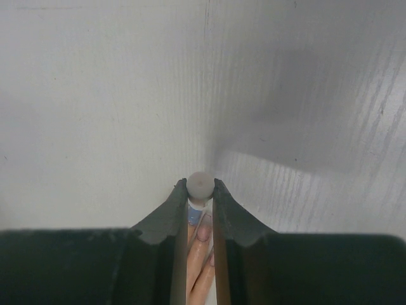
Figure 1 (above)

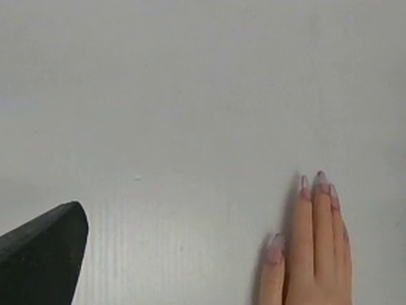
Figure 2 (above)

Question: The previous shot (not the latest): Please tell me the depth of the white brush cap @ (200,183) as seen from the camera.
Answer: 5.1 inches

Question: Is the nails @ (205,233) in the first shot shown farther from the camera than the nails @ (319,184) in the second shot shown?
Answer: No

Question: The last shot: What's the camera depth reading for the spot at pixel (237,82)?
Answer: 17.6 inches

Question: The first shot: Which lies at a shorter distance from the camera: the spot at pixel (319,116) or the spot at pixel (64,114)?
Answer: The spot at pixel (319,116)

